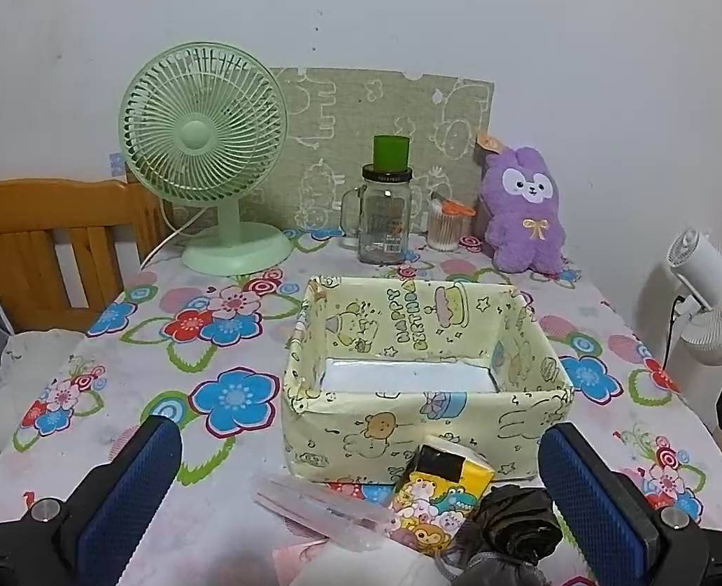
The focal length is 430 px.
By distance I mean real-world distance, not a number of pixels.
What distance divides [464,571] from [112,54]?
85.4cm

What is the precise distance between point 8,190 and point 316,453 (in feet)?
2.824

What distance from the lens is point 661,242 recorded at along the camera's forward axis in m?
0.786

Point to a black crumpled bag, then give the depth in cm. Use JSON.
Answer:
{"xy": [521, 515], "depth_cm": 20.4}

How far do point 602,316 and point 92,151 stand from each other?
0.902 m

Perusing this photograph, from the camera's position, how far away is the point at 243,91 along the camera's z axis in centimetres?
44.6

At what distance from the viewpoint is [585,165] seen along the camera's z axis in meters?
0.711

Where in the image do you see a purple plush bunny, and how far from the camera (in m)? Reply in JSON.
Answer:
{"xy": [525, 210], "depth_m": 0.627}

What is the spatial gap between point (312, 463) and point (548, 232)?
0.520 m

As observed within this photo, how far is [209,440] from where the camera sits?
0.337 meters

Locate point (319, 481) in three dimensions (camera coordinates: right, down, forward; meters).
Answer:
(-0.031, 0.139, 0.296)

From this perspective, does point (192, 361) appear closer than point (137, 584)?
No

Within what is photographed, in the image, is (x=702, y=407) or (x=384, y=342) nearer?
(x=384, y=342)

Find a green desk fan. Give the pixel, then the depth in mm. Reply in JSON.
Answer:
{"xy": [207, 156], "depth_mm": 474}

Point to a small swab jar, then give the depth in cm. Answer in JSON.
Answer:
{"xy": [448, 223], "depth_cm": 67.7}

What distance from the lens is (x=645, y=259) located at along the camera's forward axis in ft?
2.641

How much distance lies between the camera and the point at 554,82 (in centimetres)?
63.9

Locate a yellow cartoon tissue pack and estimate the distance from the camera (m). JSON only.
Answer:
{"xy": [440, 496], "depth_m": 0.246}

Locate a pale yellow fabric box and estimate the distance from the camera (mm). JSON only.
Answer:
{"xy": [493, 424], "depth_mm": 266}

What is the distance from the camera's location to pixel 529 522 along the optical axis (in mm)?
190

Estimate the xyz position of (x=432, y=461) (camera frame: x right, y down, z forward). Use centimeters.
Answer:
(4.4, 10.4, 24.9)

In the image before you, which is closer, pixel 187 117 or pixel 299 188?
pixel 187 117

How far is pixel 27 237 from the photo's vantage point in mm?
709
